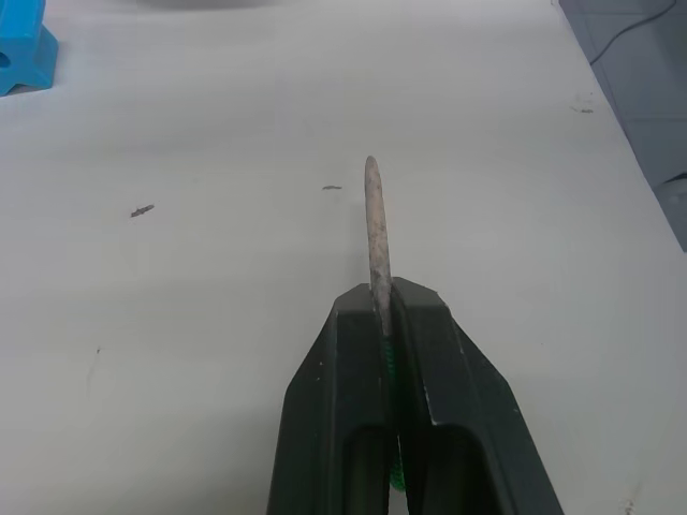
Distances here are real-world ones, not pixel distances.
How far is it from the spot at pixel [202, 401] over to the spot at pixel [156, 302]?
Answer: 0.032m
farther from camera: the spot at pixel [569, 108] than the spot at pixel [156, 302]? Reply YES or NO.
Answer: YES
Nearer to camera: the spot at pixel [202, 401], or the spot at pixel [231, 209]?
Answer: The spot at pixel [202, 401]
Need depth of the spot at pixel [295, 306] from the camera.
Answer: 0.115m
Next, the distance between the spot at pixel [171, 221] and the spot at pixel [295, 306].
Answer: 0.050m
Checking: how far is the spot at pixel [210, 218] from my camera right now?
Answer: 0.131m
